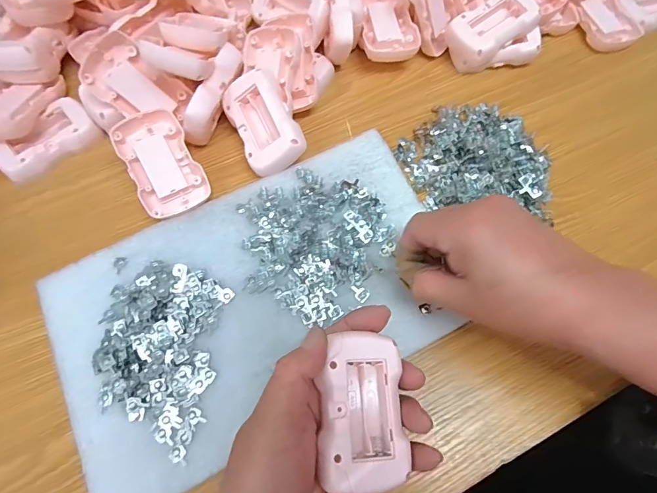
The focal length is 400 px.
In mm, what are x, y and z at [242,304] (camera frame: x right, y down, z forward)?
(-65, 44, 300)

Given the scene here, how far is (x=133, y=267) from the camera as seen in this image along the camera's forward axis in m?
0.308

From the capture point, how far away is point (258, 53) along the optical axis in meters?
0.358

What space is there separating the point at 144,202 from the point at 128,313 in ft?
0.291

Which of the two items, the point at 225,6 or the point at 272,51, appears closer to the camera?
the point at 272,51

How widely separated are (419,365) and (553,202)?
7.79 inches

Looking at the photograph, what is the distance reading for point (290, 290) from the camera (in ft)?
0.993

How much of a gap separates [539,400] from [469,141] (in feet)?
0.723

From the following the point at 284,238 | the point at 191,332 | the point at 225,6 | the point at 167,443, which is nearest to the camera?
the point at 167,443

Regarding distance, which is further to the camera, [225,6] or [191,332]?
[225,6]

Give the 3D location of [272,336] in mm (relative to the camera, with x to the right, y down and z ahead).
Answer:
(-41, 66, 291)

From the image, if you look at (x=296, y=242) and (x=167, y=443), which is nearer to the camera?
(x=167, y=443)

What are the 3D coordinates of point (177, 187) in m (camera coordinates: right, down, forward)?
(-0.124, -0.049, 0.327)

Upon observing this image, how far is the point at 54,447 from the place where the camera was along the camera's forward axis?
10.79 inches

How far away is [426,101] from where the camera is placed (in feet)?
1.309

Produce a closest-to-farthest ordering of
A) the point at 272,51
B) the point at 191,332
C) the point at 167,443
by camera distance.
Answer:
the point at 167,443 → the point at 191,332 → the point at 272,51

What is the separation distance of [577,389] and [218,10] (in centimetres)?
46.7

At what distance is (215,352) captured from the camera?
286 mm

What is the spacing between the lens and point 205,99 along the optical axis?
32.5 cm

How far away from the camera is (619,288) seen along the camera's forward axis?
0.715ft

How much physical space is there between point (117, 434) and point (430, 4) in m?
0.449

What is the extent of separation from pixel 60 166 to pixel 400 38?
1.107 feet

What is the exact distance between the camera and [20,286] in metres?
0.315
